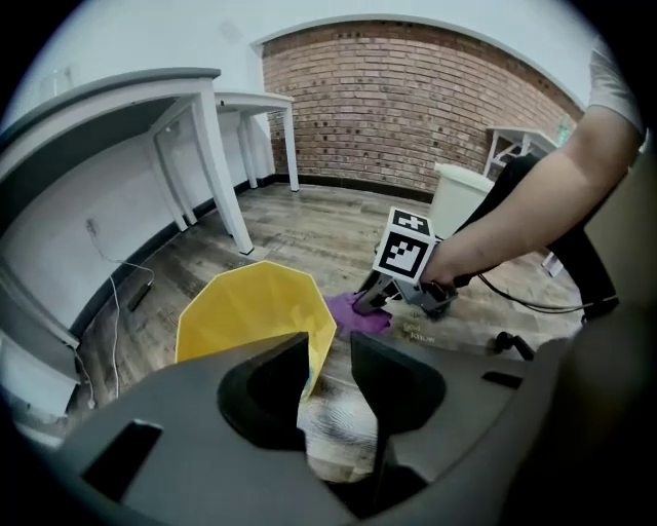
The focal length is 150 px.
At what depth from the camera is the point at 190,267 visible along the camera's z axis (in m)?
0.636

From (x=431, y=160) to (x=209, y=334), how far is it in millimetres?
1564

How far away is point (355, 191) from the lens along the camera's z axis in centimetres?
131.5

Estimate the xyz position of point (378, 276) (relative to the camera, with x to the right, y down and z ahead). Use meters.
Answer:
(0.097, 0.034, 0.292)

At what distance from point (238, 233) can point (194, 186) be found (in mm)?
794

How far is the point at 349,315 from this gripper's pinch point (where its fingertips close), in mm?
201

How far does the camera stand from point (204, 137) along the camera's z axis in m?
0.344

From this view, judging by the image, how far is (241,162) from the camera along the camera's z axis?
1225 mm

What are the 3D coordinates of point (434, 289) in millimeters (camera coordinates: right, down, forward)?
(169, 47, 216)

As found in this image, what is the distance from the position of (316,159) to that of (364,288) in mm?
1398

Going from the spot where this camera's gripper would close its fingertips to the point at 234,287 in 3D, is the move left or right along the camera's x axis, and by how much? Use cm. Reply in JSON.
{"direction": "left", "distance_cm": 18.1}

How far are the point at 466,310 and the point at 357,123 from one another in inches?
55.49

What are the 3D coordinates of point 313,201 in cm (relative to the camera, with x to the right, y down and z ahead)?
(-11.4, -44.1, 113.9)

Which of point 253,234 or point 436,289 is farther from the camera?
point 253,234

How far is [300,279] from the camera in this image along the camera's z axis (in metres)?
0.248

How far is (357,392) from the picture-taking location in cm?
32.6

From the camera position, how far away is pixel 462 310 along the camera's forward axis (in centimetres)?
47.2

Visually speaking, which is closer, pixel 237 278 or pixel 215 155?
pixel 237 278

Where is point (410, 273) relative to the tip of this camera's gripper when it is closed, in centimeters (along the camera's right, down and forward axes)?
(10.0, -3.4, 8.2)

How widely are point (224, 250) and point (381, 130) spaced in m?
1.375

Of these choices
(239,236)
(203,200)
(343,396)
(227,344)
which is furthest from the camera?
(203,200)

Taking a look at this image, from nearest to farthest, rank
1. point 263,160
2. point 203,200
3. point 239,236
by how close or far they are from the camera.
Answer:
1. point 239,236
2. point 203,200
3. point 263,160

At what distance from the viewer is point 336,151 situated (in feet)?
3.900

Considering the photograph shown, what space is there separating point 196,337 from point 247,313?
0.371ft

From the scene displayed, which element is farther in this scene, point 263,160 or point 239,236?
point 263,160

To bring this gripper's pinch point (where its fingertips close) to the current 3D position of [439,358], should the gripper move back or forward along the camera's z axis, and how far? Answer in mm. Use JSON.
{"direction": "back", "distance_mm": 61}

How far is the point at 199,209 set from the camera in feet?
3.250
